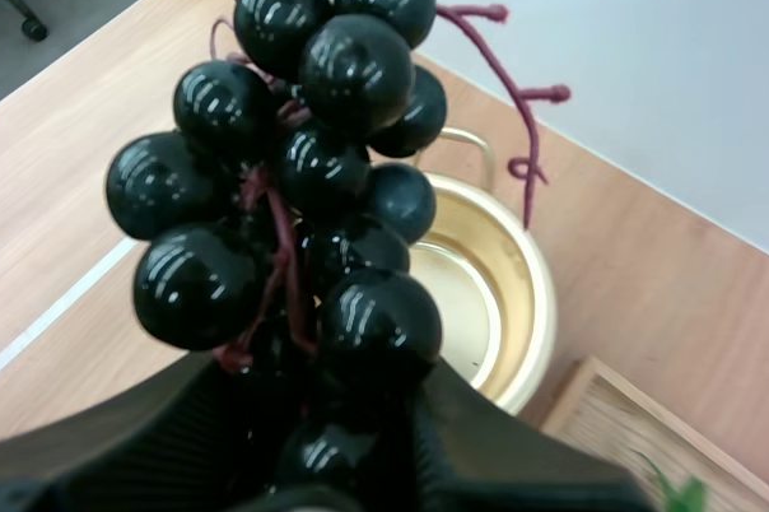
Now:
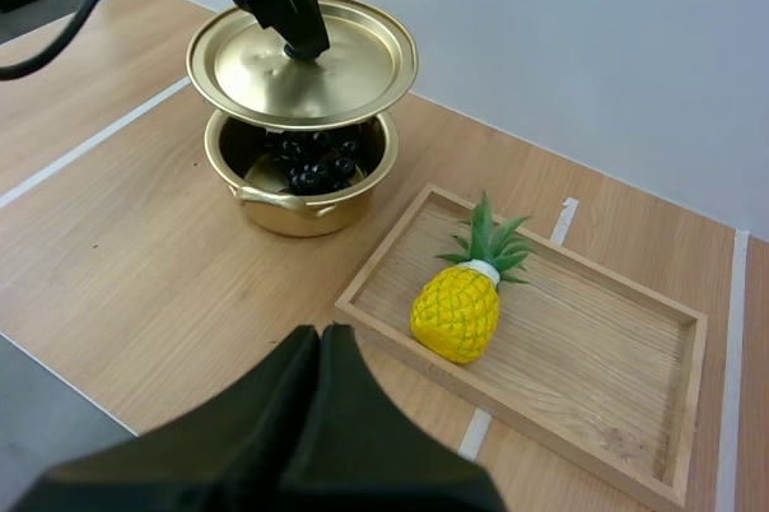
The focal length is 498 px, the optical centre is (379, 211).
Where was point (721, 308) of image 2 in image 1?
out of view
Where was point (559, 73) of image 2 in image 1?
out of view
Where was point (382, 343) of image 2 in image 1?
out of view
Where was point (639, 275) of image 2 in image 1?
out of view
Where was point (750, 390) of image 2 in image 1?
out of view
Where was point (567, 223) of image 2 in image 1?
out of view
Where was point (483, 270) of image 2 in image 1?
out of view
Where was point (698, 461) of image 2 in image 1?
out of view
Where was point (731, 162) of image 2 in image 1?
out of view
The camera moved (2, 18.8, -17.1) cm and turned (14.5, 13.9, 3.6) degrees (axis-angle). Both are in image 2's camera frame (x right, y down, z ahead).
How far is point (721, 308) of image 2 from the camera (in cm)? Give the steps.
Same point in image 1: out of view, so can't triangulate
Depth by eye ≈ 43.4 cm
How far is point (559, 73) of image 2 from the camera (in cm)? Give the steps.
Same point in image 1: out of view, so can't triangulate
Depth by eye ≈ 49.3 cm
